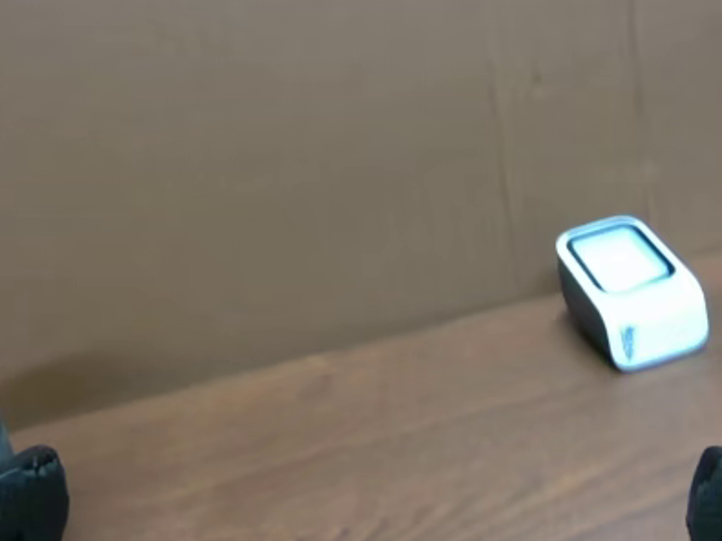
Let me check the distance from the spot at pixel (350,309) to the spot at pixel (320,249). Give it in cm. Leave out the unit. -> 7.9
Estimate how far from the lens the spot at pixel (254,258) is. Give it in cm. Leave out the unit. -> 64.2
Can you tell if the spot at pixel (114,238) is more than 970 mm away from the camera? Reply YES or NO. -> NO.
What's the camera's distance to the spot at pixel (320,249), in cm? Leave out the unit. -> 63.9
